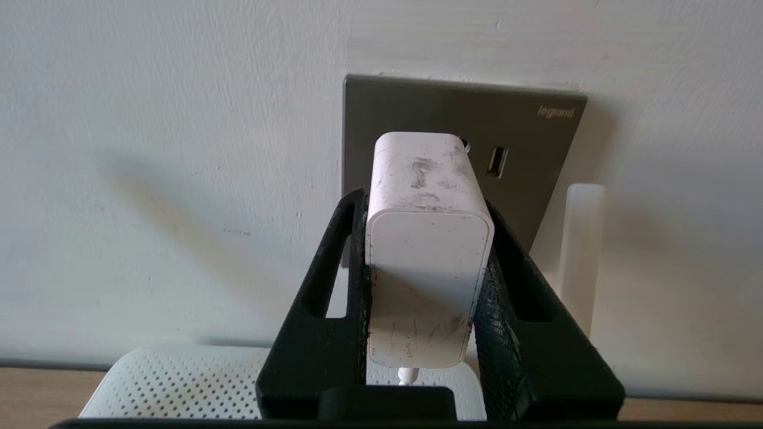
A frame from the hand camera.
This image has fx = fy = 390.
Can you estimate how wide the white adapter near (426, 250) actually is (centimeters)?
about 3.1 cm
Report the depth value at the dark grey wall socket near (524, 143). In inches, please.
about 6.0 in
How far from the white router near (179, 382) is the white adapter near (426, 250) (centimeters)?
about 18.2 cm
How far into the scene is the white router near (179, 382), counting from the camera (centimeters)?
about 20.8 cm
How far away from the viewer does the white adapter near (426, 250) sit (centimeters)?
about 9.6 cm
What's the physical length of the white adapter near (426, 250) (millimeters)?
about 74 mm
